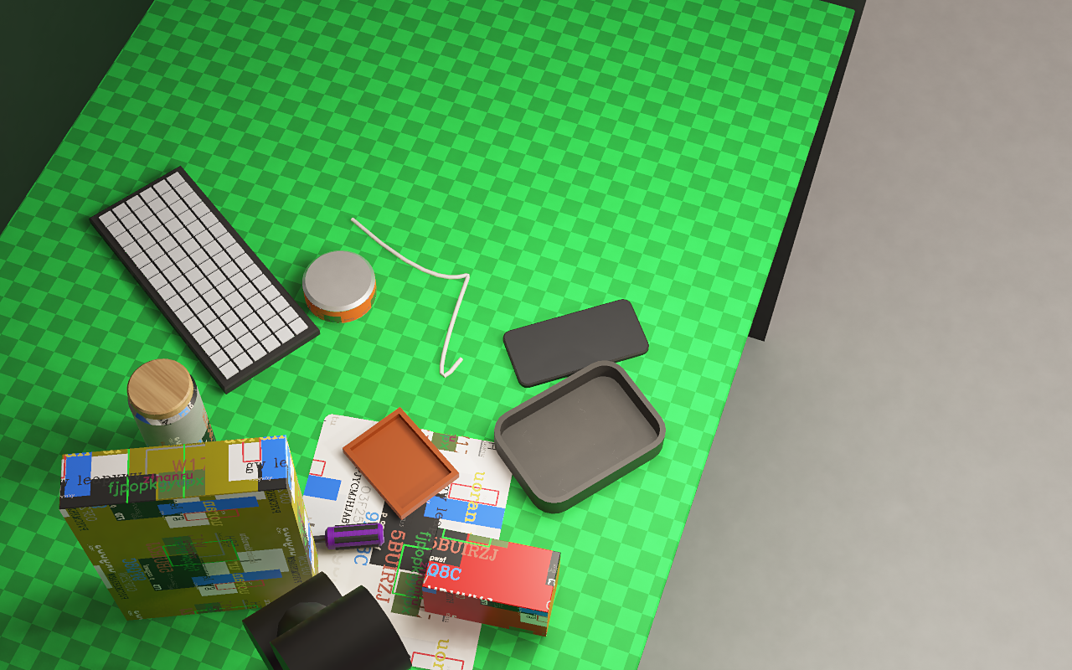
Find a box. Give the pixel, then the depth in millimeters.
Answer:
(191, 524), 1397 millimeters

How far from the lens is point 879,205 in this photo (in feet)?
9.72

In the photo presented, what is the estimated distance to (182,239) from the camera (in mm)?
1810

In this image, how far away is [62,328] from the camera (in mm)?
1764

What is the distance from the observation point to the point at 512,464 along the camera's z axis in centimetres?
166.0

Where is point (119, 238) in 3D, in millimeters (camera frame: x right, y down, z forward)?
(-499, -116, 1810)

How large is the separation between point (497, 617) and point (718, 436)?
3.919ft

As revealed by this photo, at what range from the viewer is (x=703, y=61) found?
6.534ft

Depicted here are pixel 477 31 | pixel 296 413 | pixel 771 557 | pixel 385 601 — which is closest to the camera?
pixel 385 601

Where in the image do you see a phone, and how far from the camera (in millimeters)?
(574, 342), 1759 millimeters

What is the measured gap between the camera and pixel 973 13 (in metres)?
3.22

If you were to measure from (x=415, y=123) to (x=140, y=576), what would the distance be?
71.3 centimetres

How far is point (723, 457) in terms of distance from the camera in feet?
8.78

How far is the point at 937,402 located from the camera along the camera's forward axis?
274.2 centimetres

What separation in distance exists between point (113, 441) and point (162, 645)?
0.25 m

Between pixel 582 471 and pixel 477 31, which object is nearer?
pixel 582 471

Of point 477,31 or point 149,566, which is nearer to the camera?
point 149,566

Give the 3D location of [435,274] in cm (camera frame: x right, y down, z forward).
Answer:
(-12.0, -7.3, 180.8)

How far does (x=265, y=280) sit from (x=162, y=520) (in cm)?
46.5
